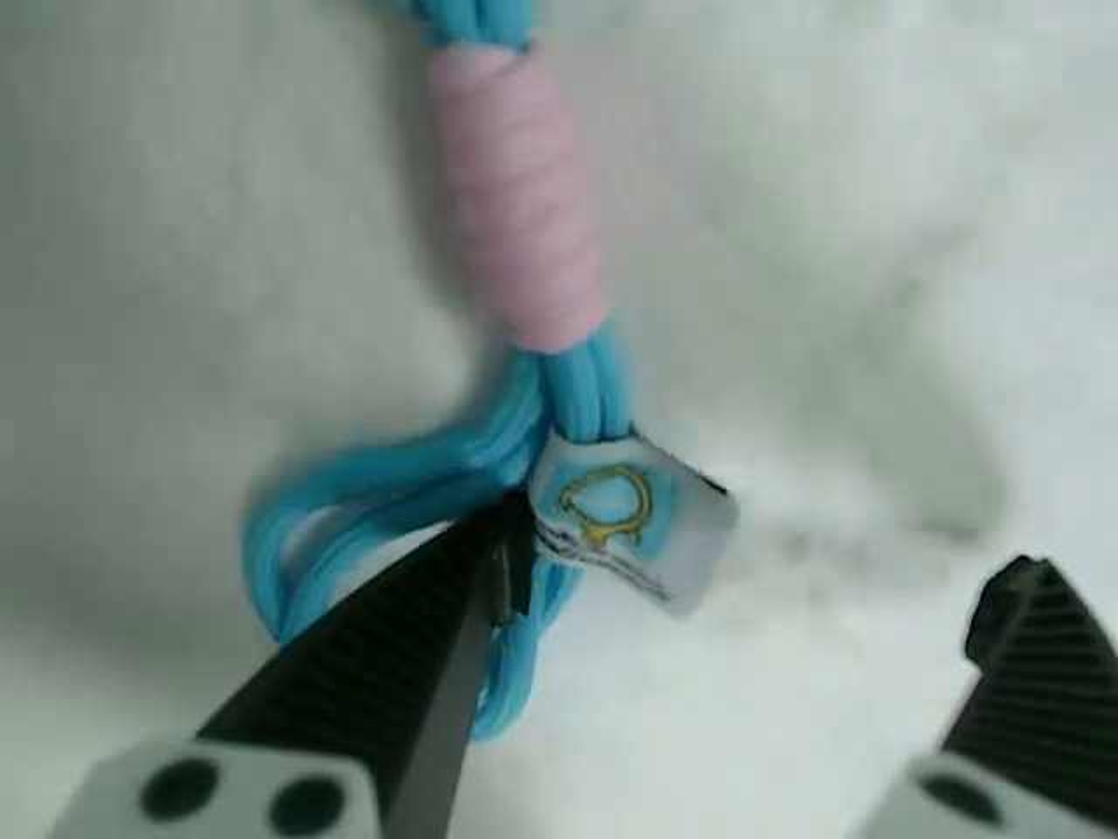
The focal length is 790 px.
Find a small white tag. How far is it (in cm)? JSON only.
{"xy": [619, 506], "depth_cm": 13.7}
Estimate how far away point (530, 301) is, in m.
0.130
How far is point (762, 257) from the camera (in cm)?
13.2
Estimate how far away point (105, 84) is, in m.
0.123
